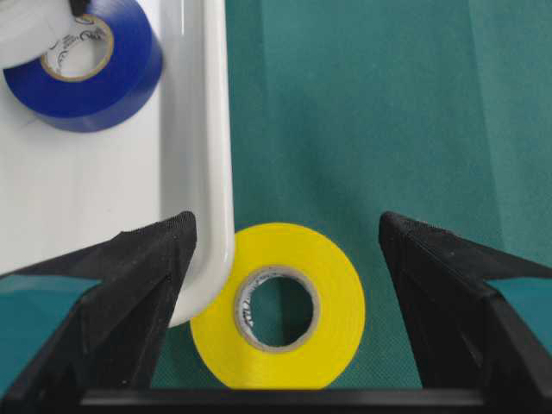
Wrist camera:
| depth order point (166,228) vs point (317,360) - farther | Point (317,360). |
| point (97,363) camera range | 11.9 cm. |
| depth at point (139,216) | 26.3 cm. |
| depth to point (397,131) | 26.6 cm. |
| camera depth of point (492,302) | 9.2 cm. |
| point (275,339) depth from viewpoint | 24.5 cm. |
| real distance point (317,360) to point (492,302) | 13.9 cm. |
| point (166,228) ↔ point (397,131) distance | 15.6 cm. |
